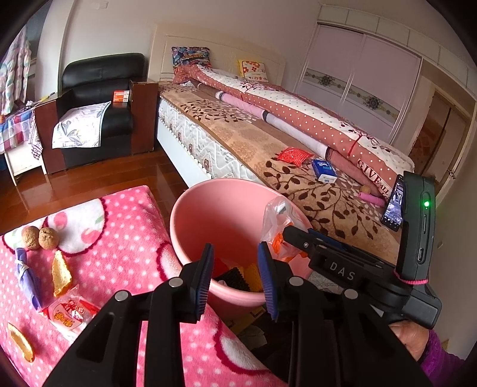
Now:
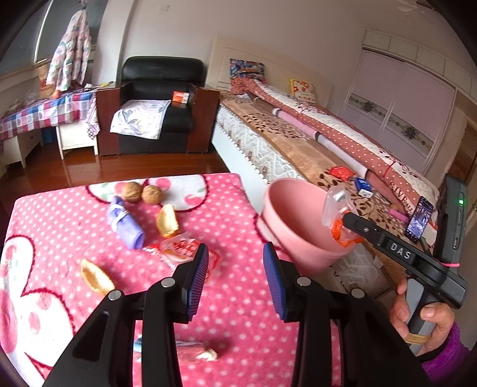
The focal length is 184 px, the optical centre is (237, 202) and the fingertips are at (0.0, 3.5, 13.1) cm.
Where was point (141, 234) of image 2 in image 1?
[33, 296]
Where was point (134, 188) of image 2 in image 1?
[30, 236]
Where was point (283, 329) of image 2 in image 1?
out of view
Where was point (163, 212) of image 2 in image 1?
[56, 261]
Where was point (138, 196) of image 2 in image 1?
[36, 243]
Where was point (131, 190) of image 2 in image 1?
[28, 239]
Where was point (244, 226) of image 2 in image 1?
[145, 266]
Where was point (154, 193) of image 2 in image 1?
[46, 238]
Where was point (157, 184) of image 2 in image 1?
[54, 222]
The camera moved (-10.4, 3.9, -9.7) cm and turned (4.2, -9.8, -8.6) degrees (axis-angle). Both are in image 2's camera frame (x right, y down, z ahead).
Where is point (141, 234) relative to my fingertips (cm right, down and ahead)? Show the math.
In image 1: (33, 296)
Lens distortion: too large to triangulate
Depth ≈ 21.0 cm
Right of the camera ≈ -12.2 cm
Down from the camera ≈ 4.2 cm
From the fingertips = (right, down, depth) - fingertips = (-12.2, 4.2, 21.0) - (0.0, 3.5, 13.1) = (-12.2, 0.7, 7.9) cm
Between the fingers? no
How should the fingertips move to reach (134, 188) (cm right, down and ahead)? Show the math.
In image 1: (30, 236)
Lens distortion: too large to triangulate
Depth ≈ 27.1 cm
Right of the camera ≈ -17.0 cm
Down from the camera ≈ -2.2 cm
From the fingertips = (right, down, depth) - fingertips = (-17.0, -2.2, 27.1) - (0.0, 3.5, 13.1) = (-17.0, -5.7, 14.0) cm
Between the fingers? no
